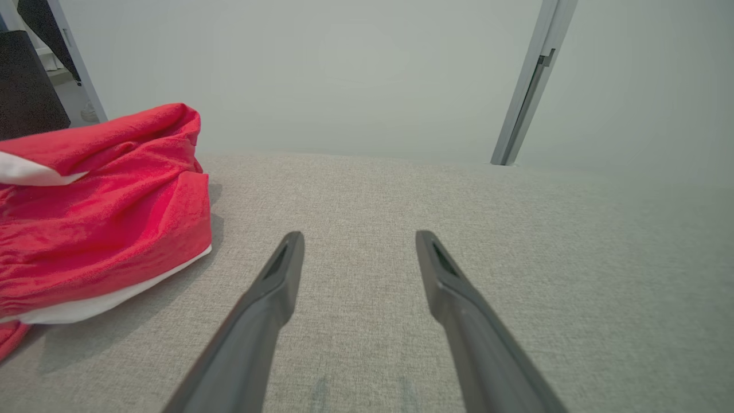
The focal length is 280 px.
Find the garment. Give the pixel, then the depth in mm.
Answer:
(98, 213), 160 mm

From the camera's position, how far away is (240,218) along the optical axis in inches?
10.79

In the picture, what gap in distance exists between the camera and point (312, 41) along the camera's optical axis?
55.7cm

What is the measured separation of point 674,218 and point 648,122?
0.49m

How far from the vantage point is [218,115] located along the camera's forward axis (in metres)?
0.64

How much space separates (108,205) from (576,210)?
42.1cm

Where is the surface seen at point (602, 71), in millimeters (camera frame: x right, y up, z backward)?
(507, 313, -583)

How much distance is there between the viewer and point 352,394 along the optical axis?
157mm

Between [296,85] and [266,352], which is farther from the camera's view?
[296,85]

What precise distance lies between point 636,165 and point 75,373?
1053 mm

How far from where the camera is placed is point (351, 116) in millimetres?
646

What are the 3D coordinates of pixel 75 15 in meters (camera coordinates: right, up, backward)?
(-0.587, 0.405, -0.519)

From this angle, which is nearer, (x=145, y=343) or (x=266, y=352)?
(x=266, y=352)

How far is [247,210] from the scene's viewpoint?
0.932ft

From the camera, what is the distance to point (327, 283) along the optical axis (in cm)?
21.5

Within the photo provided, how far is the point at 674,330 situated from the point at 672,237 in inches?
5.94

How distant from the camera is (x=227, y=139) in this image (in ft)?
2.22

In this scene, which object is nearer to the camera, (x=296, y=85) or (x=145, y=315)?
(x=145, y=315)
